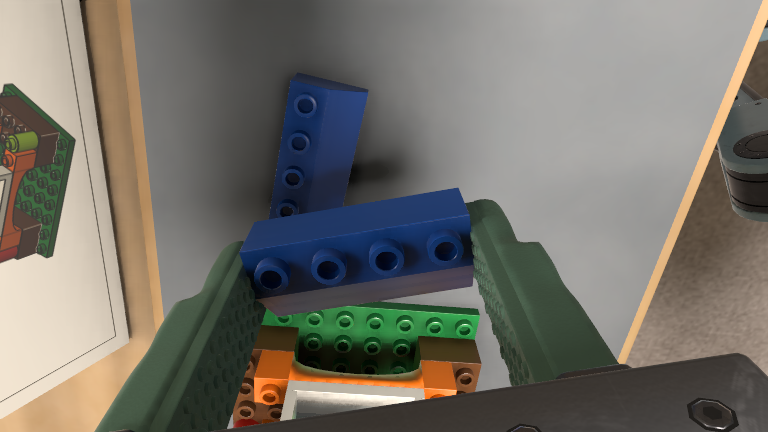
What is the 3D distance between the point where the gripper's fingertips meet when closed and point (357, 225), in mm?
18

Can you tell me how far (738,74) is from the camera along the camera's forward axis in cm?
21.5

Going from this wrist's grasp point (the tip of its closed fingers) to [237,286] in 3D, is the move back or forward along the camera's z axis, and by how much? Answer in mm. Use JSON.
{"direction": "back", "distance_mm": 23}

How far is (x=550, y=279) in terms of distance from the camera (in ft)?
0.34

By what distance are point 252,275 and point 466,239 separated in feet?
0.20

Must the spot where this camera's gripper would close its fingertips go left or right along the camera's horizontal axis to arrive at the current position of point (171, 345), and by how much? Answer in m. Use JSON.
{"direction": "left", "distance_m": 0.040}

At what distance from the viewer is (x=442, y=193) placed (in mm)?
145

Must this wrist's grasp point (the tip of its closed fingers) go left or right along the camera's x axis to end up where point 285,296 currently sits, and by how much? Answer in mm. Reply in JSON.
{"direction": "left", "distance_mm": 22}

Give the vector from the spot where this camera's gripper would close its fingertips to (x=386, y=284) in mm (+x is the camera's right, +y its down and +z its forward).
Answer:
(7, 10, -10)

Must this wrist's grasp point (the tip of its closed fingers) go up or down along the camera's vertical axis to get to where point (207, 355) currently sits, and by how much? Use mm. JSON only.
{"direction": "down", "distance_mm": 20}

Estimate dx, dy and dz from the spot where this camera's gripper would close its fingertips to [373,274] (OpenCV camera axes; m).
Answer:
(0.003, 0.006, -0.015)

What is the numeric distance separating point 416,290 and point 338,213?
34mm

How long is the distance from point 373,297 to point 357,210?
0.03 m

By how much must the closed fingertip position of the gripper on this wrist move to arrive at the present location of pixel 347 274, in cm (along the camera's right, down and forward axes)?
(-0.4, 0.6, -1.5)

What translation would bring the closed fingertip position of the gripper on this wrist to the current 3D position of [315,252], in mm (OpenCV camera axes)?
(-12, 0, -18)

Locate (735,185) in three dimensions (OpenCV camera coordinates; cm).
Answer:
(44.7, -3.9, 62.0)

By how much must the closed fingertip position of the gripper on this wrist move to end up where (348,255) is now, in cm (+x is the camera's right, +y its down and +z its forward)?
(-0.3, 0.1, -1.8)

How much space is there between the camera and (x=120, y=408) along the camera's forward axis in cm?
9.1

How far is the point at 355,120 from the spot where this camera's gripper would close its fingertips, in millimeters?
78

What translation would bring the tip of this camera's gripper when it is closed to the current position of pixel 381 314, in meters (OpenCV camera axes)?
(0.005, 0.042, 0.107)
